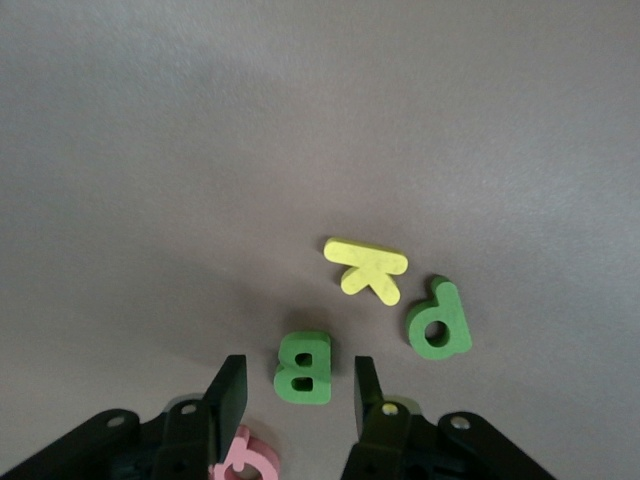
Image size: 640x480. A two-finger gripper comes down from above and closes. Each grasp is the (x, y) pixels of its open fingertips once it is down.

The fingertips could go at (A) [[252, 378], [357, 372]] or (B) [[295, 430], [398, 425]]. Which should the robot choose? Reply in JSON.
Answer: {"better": "A", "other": "misses"}

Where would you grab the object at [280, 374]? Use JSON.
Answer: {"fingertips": [[251, 363], [356, 366]]}

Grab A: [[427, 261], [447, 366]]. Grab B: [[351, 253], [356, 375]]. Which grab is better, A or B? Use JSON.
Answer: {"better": "A", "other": "misses"}

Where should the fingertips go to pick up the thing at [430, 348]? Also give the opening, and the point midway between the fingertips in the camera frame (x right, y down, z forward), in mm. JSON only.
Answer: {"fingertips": [[378, 339], [490, 303]], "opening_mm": 49, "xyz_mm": [47, 33, 164]}

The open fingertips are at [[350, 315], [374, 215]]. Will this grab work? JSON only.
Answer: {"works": true}

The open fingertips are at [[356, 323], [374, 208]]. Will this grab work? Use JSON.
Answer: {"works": true}

